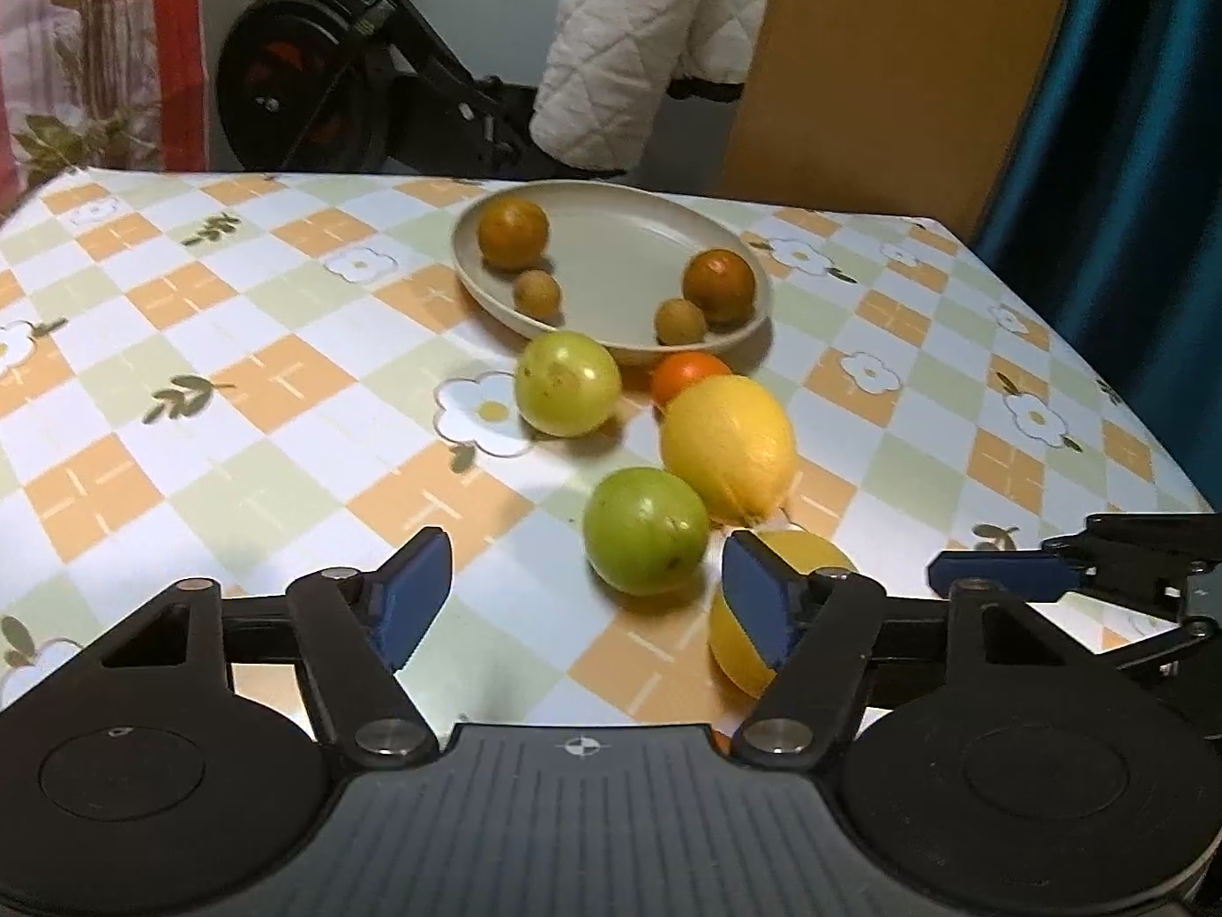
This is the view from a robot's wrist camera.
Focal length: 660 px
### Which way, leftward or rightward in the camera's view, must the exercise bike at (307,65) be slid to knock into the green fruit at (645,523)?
rightward

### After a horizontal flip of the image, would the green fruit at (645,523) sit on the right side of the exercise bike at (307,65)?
no

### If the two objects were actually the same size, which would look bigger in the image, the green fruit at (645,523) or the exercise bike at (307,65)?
the green fruit

